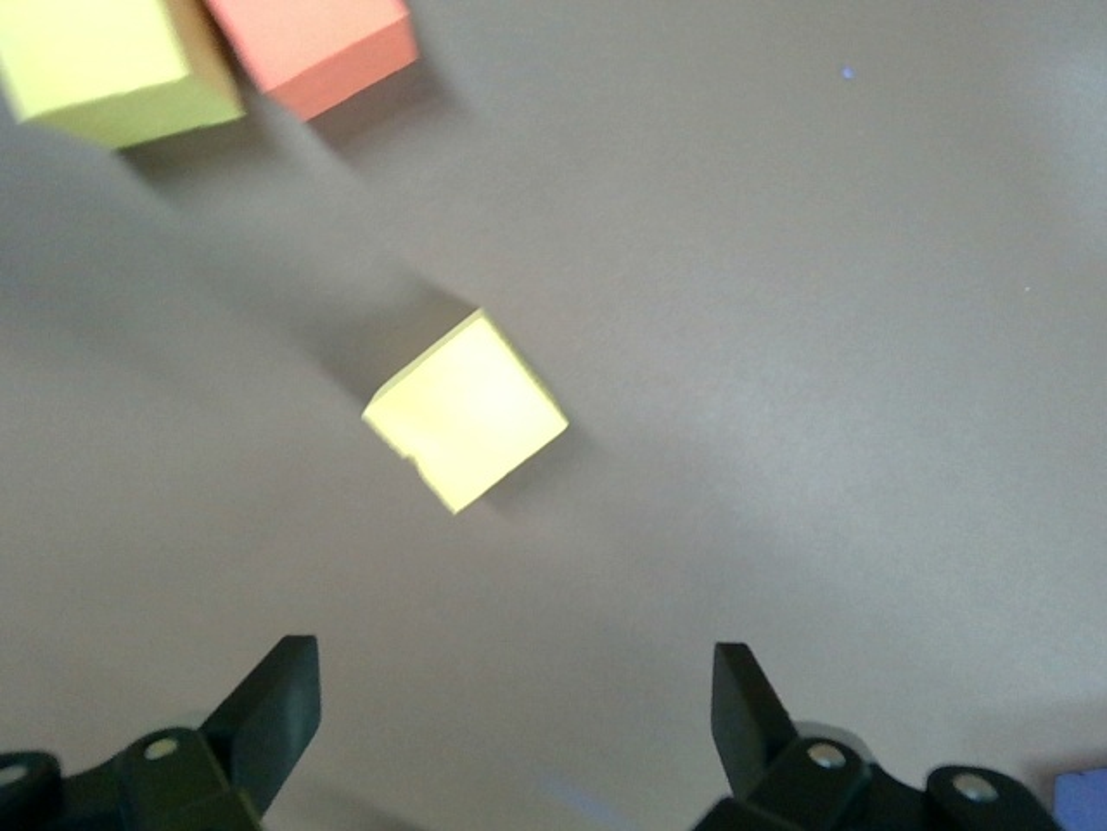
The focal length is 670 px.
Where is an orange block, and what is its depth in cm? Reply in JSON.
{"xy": [308, 52], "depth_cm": 24.1}
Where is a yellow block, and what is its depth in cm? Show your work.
Position in the image: (462, 411)
Endpoints: (409, 459), (526, 365)
Size in the image = √((526 − 409)² + (459 − 365)²) = 150 px
True size ≈ 6.3 cm
Depth = focal length × true size / size in the image = 670 × 6.3 / 150 = 28.1 cm
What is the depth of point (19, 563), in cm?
32.8
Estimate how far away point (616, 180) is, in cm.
32.3
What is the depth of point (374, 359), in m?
0.328
